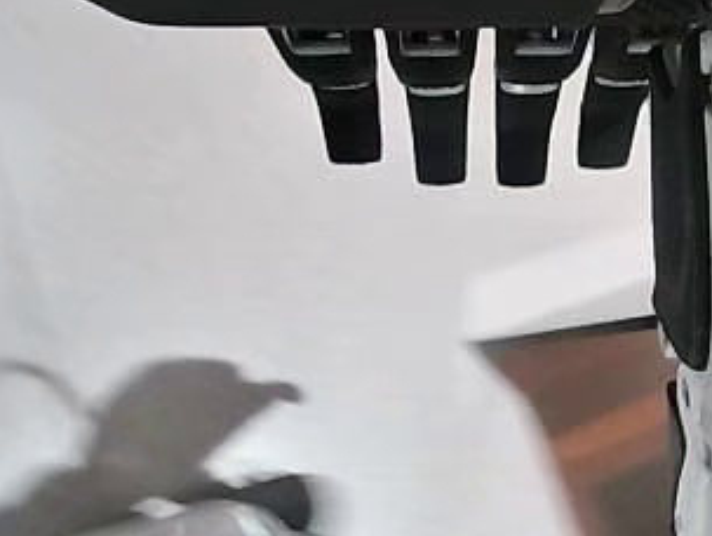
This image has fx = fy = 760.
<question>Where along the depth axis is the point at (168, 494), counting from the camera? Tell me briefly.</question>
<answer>Somewhere near 54.5 centimetres.</answer>
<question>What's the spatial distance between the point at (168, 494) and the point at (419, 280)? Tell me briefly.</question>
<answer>It comes to 23.1 centimetres.</answer>
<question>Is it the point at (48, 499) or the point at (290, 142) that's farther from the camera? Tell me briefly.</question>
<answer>The point at (290, 142), I'd say.</answer>
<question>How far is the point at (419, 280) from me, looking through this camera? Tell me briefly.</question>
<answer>Its depth is about 61.4 centimetres.</answer>
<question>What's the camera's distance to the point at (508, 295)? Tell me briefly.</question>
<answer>Close to 62.1 centimetres.</answer>
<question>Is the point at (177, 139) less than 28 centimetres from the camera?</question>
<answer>nope</answer>
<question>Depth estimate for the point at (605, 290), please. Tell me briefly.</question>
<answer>It's about 63.5 centimetres away.</answer>
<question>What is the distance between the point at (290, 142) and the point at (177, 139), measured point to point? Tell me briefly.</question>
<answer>Just about 8.4 centimetres.</answer>
